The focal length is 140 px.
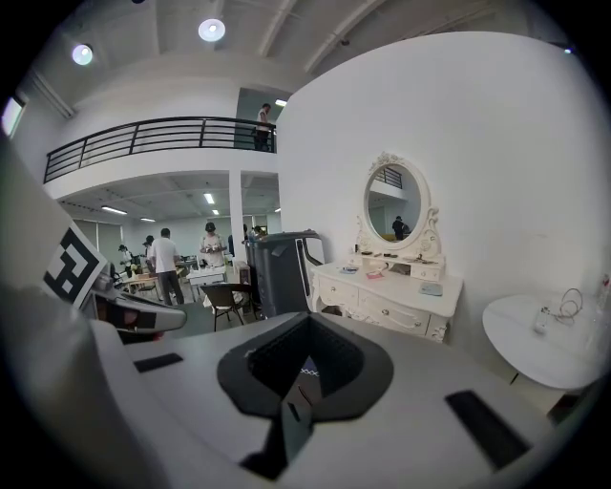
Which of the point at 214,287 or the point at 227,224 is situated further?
the point at 227,224

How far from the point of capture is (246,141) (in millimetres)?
2584

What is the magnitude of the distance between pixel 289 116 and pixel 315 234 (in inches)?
93.62

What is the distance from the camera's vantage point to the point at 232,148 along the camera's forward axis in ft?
8.08

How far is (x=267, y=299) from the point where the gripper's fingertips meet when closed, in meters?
1.30

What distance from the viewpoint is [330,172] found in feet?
4.75

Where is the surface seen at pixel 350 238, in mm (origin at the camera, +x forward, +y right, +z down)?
(1312, 393, -55)

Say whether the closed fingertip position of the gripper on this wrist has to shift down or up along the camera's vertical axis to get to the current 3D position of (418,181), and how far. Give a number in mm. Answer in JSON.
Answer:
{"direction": "up", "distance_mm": 443}

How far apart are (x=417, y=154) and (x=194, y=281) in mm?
3308

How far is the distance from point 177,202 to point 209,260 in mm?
2465

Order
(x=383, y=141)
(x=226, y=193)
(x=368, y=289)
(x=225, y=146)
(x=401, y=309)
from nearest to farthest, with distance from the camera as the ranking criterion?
(x=401, y=309), (x=368, y=289), (x=383, y=141), (x=225, y=146), (x=226, y=193)

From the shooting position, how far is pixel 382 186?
38.93 inches

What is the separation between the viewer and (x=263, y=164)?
2639 millimetres

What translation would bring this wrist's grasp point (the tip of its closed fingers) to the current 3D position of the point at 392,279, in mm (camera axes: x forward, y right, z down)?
(660, 501, 153)

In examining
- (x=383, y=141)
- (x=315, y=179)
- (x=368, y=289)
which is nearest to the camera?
(x=368, y=289)

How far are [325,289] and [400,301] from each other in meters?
0.58

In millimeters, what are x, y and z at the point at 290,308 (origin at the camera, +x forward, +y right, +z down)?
(1276, -166, 603)

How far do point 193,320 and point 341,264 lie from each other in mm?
2152

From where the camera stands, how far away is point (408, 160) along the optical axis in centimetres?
76.2

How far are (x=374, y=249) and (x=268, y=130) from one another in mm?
3510

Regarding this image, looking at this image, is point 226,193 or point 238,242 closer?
point 238,242

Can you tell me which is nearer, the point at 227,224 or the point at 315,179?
the point at 315,179

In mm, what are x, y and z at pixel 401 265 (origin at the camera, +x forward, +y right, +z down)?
(864, 618, 138)

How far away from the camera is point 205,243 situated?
8.867 feet

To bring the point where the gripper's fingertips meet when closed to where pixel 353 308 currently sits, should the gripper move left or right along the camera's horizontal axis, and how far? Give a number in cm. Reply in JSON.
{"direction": "right", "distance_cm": 28.6}

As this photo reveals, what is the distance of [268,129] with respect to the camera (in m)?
2.79

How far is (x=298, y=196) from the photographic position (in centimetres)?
214.8
